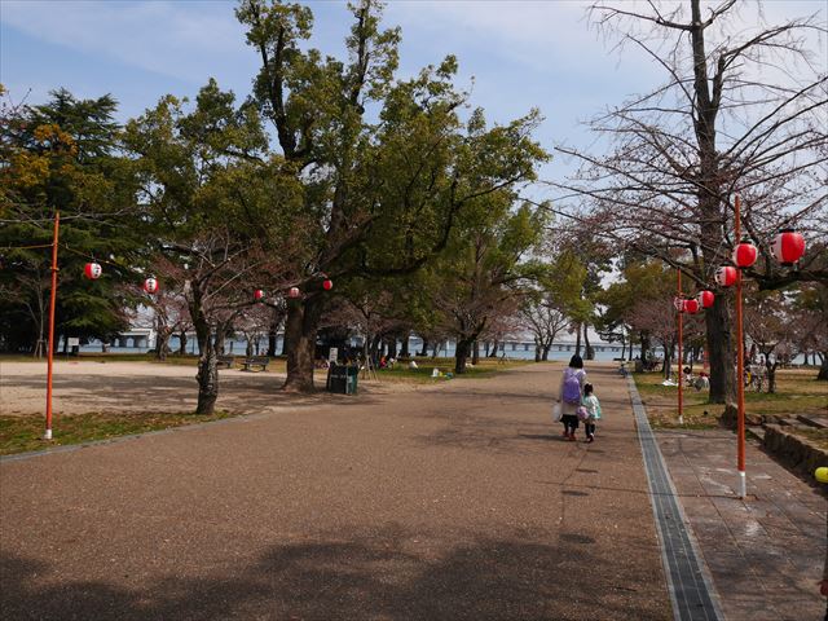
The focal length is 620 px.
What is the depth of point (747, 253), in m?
6.55
